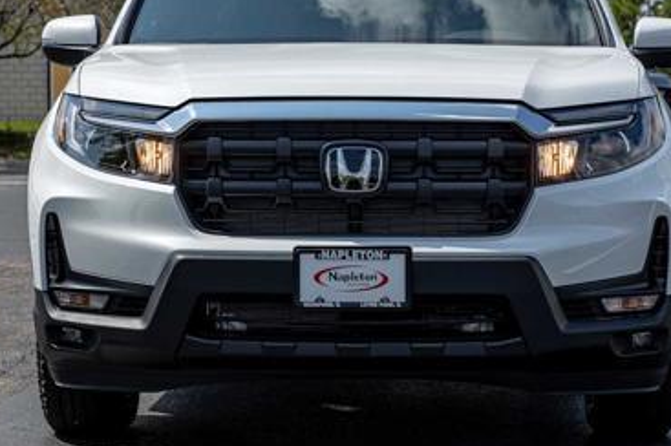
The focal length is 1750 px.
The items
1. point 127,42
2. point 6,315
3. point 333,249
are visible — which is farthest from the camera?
point 6,315

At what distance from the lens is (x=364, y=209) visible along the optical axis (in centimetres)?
542

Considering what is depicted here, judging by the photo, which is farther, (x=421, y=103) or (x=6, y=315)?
(x=6, y=315)

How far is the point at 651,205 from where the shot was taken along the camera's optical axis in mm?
5512

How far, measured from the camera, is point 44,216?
18.6ft

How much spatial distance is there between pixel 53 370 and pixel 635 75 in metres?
2.16

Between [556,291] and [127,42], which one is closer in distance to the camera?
[556,291]

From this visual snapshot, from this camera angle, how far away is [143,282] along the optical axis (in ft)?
17.8

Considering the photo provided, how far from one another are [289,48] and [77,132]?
0.85 metres

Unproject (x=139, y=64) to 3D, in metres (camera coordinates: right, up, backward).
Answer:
(-0.66, 0.53, -5.90)

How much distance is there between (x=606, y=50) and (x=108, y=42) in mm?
1847

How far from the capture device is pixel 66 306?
5632mm

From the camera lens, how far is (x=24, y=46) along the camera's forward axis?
4558 centimetres

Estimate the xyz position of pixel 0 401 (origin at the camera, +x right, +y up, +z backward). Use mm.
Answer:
(-1324, -705, -6966)

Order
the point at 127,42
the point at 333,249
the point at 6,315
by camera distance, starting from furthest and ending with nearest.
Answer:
the point at 6,315, the point at 127,42, the point at 333,249

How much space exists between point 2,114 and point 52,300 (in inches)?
1831

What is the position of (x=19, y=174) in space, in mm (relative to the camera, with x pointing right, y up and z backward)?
(-4797, 736, -26652)

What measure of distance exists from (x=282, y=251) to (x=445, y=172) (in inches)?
22.3

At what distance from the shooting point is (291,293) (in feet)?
17.5

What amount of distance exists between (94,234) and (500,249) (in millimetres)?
1273

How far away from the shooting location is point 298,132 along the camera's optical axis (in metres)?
5.44

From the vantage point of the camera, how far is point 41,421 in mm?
6568

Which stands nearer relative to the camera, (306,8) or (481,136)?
(481,136)
